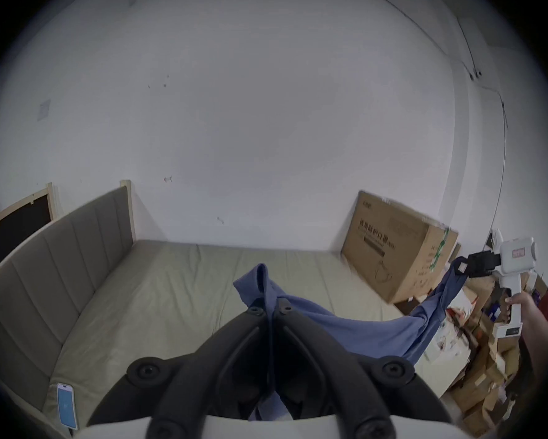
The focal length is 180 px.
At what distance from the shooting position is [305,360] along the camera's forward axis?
0.057 meters

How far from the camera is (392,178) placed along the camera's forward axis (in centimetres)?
117.9

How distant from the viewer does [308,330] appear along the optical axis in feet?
0.232

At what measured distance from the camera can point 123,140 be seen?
713 millimetres

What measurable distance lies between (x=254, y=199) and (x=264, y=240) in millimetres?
286

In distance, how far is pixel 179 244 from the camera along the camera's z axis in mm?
983

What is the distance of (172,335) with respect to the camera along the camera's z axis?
17.62 inches

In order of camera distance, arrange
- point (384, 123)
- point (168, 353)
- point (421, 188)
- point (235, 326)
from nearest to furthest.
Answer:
point (235, 326) → point (168, 353) → point (384, 123) → point (421, 188)

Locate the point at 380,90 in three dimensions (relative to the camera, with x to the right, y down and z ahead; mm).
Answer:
(774, -948, 906)

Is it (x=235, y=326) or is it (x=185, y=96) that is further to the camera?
(x=185, y=96)

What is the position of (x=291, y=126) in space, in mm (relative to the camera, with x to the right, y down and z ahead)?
(102, -537, 922)

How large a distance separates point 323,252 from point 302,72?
1.214 metres

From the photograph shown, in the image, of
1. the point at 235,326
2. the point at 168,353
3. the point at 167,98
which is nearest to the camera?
the point at 235,326

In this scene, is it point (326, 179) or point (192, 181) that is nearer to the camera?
point (192, 181)

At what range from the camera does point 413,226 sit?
2.387 feet

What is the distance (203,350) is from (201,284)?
77.2cm

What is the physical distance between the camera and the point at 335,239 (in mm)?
1281

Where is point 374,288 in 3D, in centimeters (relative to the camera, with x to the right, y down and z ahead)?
(62.4, 41.8, 92.1)

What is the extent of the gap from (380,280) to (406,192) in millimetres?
877

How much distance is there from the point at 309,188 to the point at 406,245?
670 mm

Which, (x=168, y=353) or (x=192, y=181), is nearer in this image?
(x=168, y=353)

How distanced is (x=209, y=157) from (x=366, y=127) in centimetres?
103.2

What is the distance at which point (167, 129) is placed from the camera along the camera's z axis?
77.4 centimetres
